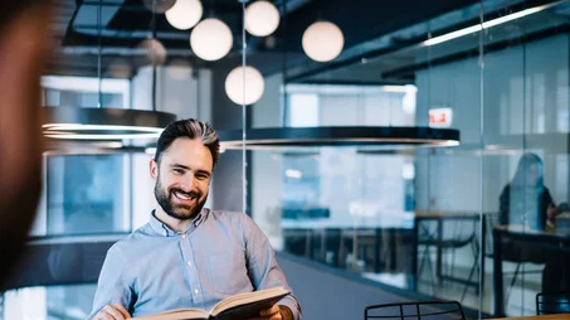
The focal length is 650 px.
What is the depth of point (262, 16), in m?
5.539
